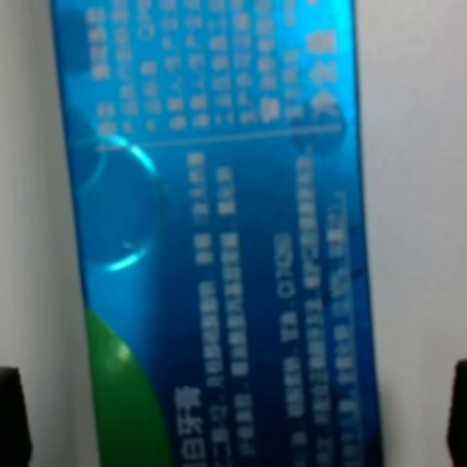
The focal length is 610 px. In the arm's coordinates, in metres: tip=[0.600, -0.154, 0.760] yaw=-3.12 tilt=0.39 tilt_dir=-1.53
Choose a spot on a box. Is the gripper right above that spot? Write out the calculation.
Box: at (214, 250)
Spot straight below the gripper: (227, 392)
Error right in the image ≈ -0.002 m
Error up in the image ≈ 0.029 m
Image right, in the arm's axes = (cos(yaw), sin(yaw)) = (cos(-3.12), sin(-3.12)) = (-1.000, -0.022)
Image up, in the arm's axes = (-sin(yaw), cos(yaw)) = (0.022, -1.000)
Move = error right * image right + error up * image up = -0.002 * (-1.000, -0.022) + 0.029 * (0.022, -1.000) = (0.003, -0.029) m
Goal = tip + move = (0.600, -0.154) + (0.003, -0.029) = (0.603, -0.183) m
Distance to move = sqrt(0.003^2 + (-0.029)^2) = 0.029 m
Lined up (within 0.02 m)? 0.029 >= 0.02, so no
